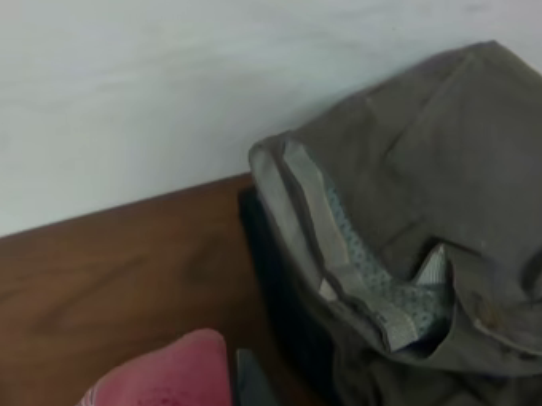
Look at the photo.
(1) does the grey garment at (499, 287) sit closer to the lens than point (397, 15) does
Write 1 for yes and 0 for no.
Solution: 1
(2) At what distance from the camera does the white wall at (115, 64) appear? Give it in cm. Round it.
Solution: 37 centimeters
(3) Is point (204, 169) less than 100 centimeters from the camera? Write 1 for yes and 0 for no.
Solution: 1
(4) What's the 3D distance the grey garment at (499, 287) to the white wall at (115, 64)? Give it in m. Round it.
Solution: 0.31 meters
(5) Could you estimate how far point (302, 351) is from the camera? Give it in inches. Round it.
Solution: 15 inches
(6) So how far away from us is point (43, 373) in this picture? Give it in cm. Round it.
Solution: 40 centimeters
